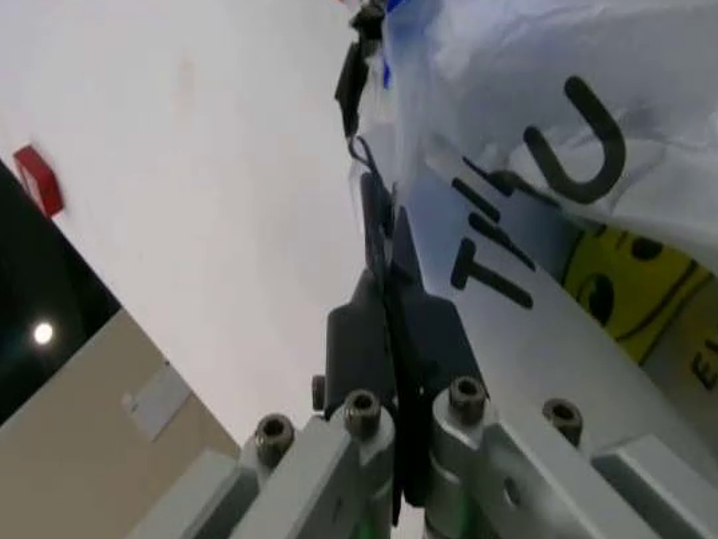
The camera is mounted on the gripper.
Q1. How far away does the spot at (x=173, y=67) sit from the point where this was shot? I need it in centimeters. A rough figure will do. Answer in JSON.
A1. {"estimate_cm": 51}

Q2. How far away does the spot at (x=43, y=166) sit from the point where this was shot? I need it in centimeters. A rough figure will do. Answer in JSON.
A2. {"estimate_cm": 88}

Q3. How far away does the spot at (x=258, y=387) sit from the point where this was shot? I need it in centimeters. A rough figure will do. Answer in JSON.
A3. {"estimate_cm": 73}

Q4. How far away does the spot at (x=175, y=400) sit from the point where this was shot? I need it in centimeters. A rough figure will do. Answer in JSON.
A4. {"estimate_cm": 232}

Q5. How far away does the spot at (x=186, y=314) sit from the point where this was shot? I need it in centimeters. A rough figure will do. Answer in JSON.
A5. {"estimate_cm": 78}

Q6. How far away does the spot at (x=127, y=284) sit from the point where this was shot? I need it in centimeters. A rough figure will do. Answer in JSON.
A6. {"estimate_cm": 90}

